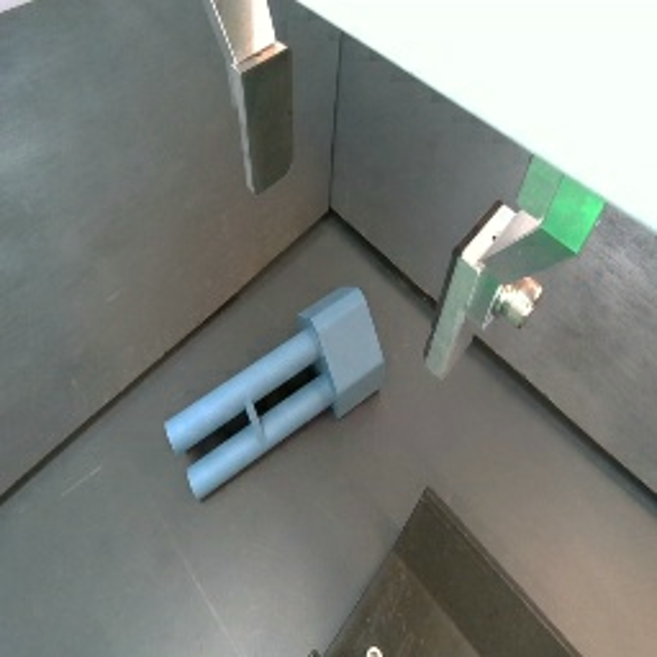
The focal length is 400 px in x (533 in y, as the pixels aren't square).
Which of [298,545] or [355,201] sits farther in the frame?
[355,201]

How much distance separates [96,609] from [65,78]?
0.902ft

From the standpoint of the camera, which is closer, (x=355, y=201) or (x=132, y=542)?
(x=132, y=542)

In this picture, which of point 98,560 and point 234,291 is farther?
point 234,291

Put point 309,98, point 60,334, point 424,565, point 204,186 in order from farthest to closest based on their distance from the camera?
1. point 309,98
2. point 204,186
3. point 60,334
4. point 424,565

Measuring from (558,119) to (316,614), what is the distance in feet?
0.819

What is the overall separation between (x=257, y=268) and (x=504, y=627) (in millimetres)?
275

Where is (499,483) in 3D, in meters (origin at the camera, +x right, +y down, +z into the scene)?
(0.129, 0.083, 0.289)

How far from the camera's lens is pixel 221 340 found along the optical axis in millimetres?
347

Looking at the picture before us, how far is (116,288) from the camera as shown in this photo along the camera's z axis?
0.310 m

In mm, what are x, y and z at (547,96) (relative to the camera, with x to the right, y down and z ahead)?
(35, -27, 62)

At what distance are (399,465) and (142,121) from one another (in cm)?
28.1

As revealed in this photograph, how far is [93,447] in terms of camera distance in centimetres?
30.2

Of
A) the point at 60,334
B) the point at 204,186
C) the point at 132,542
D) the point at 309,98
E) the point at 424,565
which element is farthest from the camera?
the point at 309,98

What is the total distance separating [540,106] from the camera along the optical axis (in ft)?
0.206

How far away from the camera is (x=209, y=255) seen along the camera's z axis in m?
0.346

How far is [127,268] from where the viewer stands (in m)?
0.313

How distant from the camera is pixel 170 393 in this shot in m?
0.323

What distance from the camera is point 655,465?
275mm

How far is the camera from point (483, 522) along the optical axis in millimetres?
276

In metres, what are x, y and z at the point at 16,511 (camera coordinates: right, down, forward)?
(-0.214, 0.096, 0.280)

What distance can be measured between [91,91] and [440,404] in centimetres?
31.9

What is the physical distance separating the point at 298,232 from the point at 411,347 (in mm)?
138
